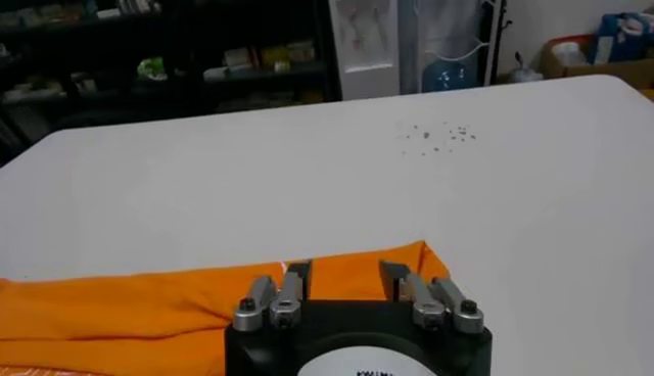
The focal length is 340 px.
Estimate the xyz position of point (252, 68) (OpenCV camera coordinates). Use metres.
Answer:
(-0.448, -0.691, 1.920)

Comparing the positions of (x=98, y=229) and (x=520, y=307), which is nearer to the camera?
(x=520, y=307)

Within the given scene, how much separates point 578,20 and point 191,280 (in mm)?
2275

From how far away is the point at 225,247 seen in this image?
417mm

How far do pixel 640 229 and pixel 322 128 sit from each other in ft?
1.477

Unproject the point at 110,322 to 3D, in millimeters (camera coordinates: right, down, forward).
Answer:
(-235, 142, 355)

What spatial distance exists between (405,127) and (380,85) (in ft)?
4.001

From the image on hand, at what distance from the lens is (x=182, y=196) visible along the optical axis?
51.4cm

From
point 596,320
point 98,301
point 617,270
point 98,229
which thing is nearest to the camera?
point 596,320

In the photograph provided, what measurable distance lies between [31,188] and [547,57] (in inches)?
87.86

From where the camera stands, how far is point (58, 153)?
70.5cm

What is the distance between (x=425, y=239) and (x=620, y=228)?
0.198 metres

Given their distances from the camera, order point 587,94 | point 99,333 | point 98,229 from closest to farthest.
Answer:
point 99,333 → point 98,229 → point 587,94

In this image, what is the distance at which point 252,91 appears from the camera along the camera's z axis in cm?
211.6

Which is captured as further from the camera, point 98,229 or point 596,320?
point 98,229

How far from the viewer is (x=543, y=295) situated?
30.5cm

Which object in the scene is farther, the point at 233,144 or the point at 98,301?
the point at 233,144

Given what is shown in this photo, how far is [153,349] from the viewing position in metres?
0.321

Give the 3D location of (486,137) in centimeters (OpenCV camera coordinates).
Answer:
(23.5, -7.8, 50.1)

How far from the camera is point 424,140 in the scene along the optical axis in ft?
1.718

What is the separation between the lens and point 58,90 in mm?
2054

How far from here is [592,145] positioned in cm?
45.0

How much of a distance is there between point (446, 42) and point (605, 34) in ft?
2.534
